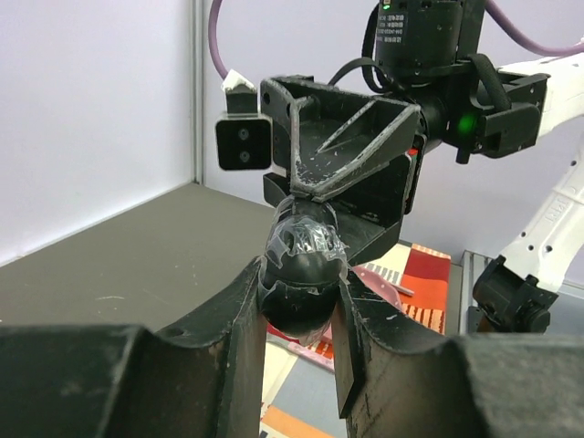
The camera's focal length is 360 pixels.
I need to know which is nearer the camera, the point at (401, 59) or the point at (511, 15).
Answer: The point at (401, 59).
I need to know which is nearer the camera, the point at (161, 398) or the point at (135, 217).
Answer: The point at (161, 398).
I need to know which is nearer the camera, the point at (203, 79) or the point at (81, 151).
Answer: The point at (81, 151).
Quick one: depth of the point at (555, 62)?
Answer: 30.0 centimeters.
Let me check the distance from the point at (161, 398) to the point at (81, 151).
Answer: 77.4 centimeters.
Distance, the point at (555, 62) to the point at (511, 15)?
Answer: 40.5 centimeters.
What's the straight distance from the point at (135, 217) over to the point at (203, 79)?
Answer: 39.5 centimeters.
